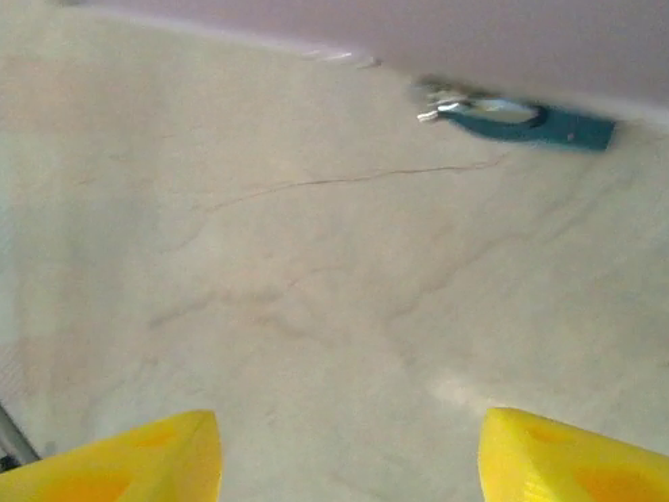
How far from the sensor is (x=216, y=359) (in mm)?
224

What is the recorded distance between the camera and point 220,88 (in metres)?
0.199

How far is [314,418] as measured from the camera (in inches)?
7.29

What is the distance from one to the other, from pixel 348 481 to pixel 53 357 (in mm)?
279

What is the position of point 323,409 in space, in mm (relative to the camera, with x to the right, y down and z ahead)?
(-4, 53, 181)

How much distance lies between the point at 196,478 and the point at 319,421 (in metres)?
0.106

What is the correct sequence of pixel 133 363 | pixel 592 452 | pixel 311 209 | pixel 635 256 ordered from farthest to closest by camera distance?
1. pixel 133 363
2. pixel 311 209
3. pixel 635 256
4. pixel 592 452

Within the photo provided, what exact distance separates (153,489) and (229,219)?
146 mm

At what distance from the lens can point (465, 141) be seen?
13.2cm

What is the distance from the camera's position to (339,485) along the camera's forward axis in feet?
0.590

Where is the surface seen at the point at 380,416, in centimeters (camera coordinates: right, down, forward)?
(1.4, 5.0, 16.3)

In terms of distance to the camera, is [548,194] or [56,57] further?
[56,57]

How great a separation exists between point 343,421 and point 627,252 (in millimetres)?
104

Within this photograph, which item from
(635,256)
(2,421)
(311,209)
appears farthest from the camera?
(2,421)

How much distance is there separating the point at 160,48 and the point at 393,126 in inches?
5.23

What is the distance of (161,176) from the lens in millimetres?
237

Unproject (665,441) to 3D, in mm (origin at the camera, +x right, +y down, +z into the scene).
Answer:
(68, 39, 109)

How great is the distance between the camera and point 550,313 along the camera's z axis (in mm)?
122

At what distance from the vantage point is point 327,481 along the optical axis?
18.4 centimetres

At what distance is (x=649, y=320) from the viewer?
0.108m

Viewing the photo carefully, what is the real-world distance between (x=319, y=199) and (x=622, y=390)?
99 millimetres

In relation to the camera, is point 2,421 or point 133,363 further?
point 2,421

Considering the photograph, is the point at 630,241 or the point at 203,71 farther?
the point at 203,71
